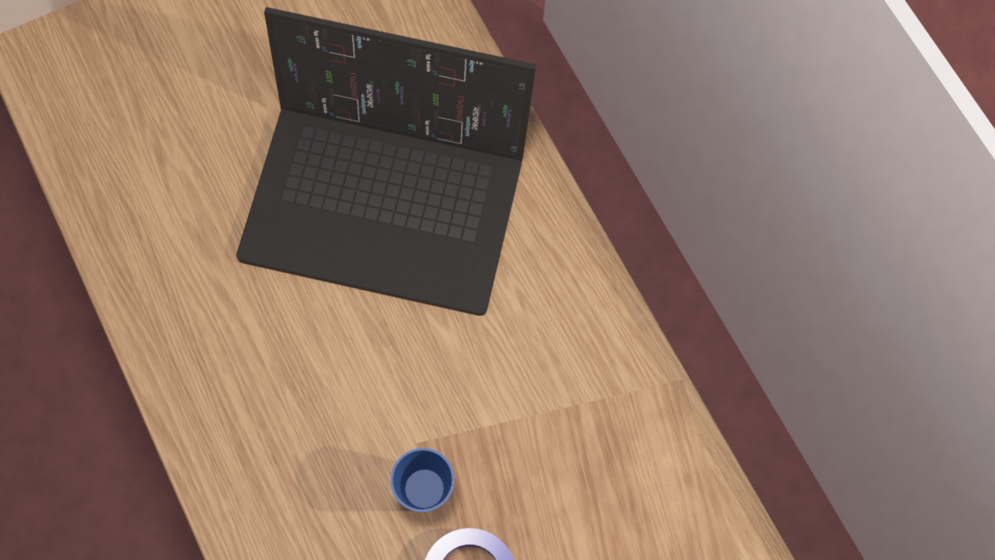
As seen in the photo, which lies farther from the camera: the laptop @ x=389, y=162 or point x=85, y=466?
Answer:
Point x=85, y=466
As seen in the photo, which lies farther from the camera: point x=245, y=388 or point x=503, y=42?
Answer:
Point x=503, y=42
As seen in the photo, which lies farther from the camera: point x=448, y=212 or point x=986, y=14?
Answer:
Point x=986, y=14
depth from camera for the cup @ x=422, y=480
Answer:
1.52 m
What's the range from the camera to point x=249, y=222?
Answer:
1.62 m
